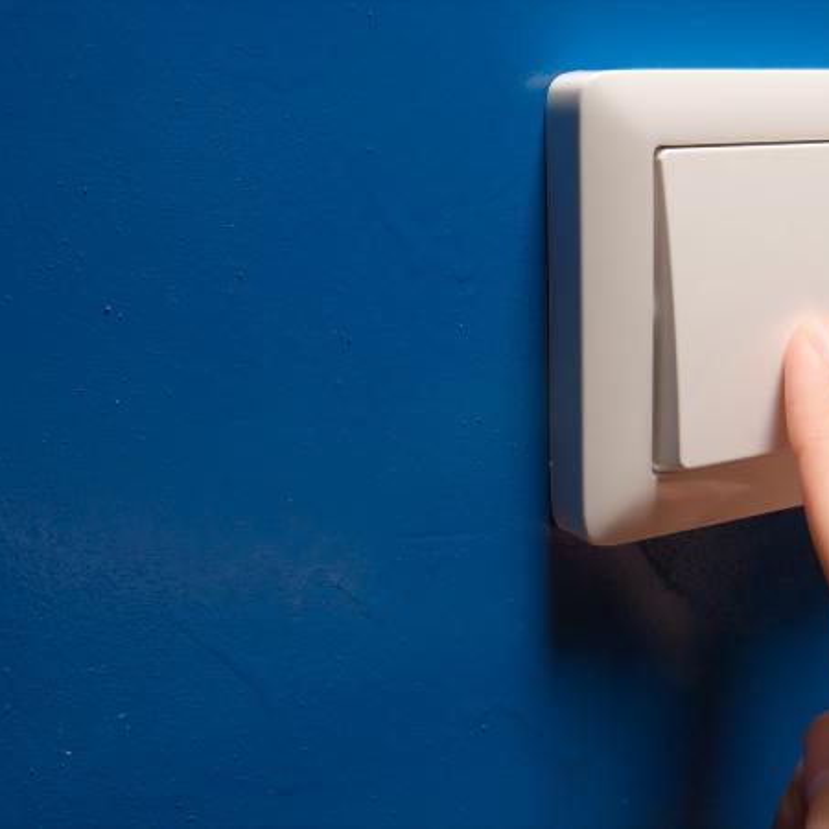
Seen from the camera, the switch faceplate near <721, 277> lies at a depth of 261 mm.
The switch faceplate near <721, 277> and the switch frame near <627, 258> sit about 16 mm from each other.
